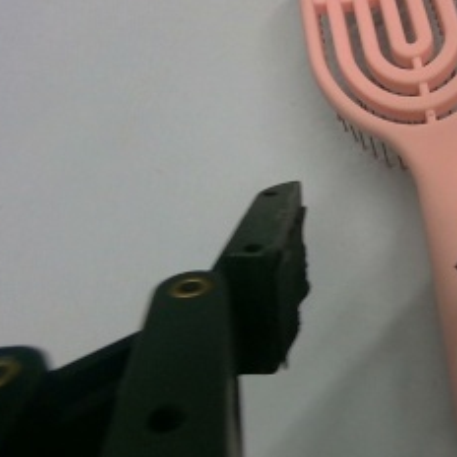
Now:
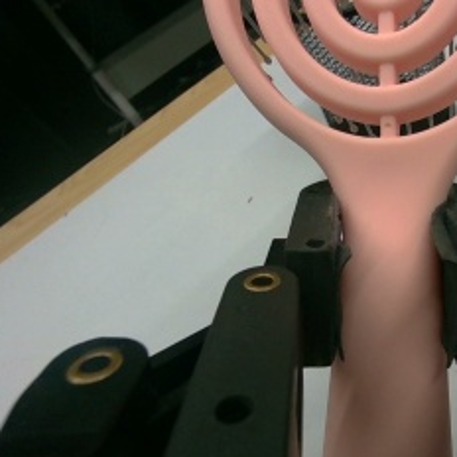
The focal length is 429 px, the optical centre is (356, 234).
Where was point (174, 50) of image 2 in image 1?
out of view
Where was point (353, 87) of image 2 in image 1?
moved
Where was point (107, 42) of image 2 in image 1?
out of view
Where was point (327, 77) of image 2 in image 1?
moved
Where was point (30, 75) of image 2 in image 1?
out of view
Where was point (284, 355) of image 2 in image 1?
on the gripper
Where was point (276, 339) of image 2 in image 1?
on the gripper
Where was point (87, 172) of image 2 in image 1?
out of view
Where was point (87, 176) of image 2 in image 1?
out of view
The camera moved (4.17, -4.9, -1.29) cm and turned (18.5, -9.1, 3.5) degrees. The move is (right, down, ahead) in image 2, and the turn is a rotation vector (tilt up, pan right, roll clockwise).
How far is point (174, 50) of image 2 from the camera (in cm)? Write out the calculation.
Same point in image 1: out of view, so can't triangulate
Depth by eye ~ 156.2 cm
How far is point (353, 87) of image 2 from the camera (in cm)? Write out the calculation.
Same point in image 1: it moved, so can't triangulate
Depth by eye ~ 9.6 cm
